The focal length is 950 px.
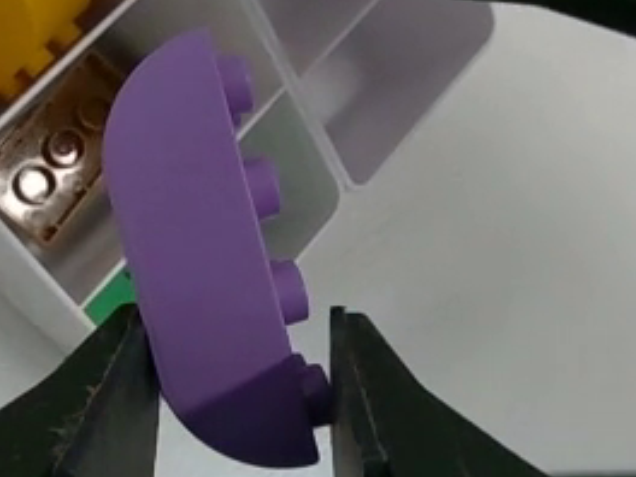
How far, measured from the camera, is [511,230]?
44.3 centimetres

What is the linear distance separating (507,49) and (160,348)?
13.98 inches

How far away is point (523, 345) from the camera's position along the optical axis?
443 mm

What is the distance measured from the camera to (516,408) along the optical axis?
0.439 m

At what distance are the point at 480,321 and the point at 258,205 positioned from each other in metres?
0.310

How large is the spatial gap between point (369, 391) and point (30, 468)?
0.132 feet

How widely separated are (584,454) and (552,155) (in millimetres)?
144

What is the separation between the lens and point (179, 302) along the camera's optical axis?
12.6 cm

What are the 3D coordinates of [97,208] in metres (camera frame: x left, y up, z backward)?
(0.077, 0.011, -0.326)

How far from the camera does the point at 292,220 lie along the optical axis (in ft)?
1.073

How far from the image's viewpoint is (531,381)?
44.4 centimetres

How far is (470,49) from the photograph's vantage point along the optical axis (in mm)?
357

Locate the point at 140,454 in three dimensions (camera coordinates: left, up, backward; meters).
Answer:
(0.017, -0.020, -0.088)

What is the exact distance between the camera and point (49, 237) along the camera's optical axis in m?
0.314

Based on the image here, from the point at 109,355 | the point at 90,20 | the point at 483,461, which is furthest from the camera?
the point at 90,20

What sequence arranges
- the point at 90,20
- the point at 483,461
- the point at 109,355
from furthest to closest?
the point at 90,20 → the point at 109,355 → the point at 483,461

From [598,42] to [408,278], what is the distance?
0.168 meters

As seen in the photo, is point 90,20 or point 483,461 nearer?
point 483,461

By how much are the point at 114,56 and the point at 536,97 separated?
21.3 cm

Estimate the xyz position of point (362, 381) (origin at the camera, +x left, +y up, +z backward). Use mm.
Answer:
(-5, -17, -112)

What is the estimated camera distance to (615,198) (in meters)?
0.478

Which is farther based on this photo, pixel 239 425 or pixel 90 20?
pixel 90 20
